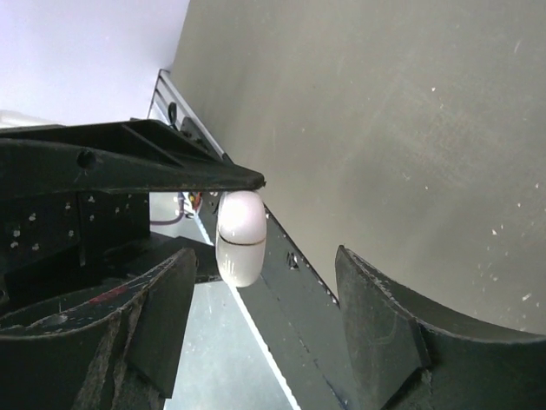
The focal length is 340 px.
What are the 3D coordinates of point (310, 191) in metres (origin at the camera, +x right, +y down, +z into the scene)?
(0.038, -0.014, 0.351)

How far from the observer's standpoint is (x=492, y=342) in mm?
45

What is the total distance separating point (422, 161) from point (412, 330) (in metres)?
0.211

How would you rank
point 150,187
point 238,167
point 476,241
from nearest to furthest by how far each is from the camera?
point 150,187 → point 238,167 → point 476,241

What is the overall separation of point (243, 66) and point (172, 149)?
0.318 m

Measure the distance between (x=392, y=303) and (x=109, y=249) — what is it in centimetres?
16.4

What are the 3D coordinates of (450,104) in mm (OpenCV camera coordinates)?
(126, -71, 240)

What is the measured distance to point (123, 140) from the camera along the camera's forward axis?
7.09 inches

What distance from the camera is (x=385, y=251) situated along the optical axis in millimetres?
276

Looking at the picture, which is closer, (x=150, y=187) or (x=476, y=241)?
(x=150, y=187)

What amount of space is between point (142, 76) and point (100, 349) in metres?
0.763

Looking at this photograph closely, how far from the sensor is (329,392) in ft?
1.025

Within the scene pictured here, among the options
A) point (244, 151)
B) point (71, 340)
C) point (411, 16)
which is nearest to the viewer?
point (71, 340)

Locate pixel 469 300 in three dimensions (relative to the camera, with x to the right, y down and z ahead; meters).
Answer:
(0.131, 0.063, 0.223)

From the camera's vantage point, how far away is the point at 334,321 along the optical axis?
31.3 cm

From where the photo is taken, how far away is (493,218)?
0.215 meters

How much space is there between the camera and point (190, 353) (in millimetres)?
543

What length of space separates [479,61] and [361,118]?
0.099 metres

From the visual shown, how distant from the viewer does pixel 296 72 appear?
1.233ft

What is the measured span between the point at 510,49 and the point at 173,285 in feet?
0.792

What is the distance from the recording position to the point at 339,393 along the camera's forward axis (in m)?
0.303

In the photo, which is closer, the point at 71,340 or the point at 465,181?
the point at 71,340

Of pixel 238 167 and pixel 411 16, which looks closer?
pixel 238 167
